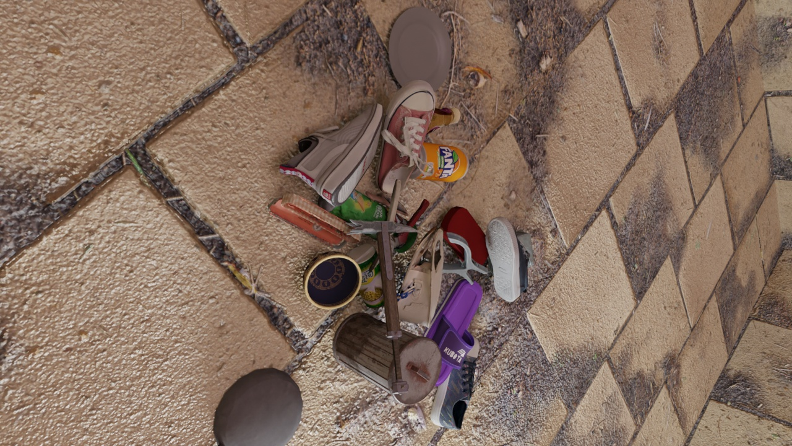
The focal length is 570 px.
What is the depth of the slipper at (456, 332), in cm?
133.9
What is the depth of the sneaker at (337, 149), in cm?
105.0
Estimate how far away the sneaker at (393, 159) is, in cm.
110.1
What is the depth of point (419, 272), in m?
1.14
